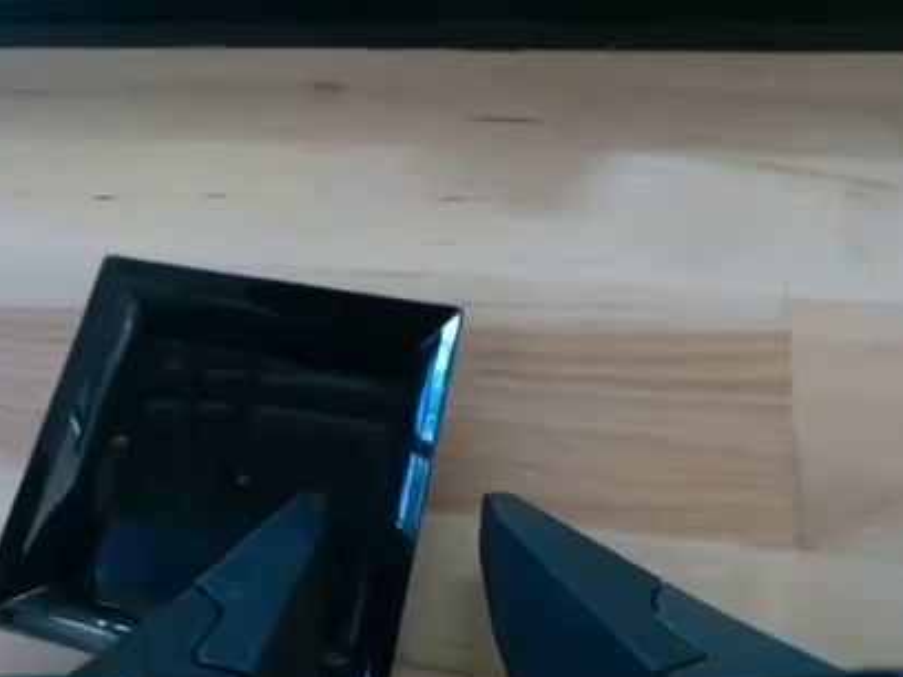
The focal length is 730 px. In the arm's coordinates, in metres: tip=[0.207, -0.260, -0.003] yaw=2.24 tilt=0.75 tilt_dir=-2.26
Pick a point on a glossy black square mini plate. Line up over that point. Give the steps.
Glossy black square mini plate: pixel (251, 388)
Where the gripper would land: (416, 520)
Gap right in the image ≈ -0.028 m
Gap up in the image ≈ 0.025 m
Image right, in the arm's axes = (cos(yaw), sin(yaw)) = (cos(2.24), sin(2.24)) = (-0.620, 0.784)
Image up, in the arm's axes = (-sin(yaw), cos(yaw)) = (-0.784, -0.620)
Move = gap right × image right + gap up × image up = -0.028 × (-0.620, 0.784) + 0.025 × (-0.784, -0.620) = (-0.002, -0.037) m
New position = tip + move = (0.207, -0.260) + (-0.002, -0.037) = (0.205, -0.297) m
Distance to move = √((-0.002)² + (-0.037)²) = 0.037 m
Lined up before moving (within 0.02 m)? 0.037 ≥ 0.02, so no
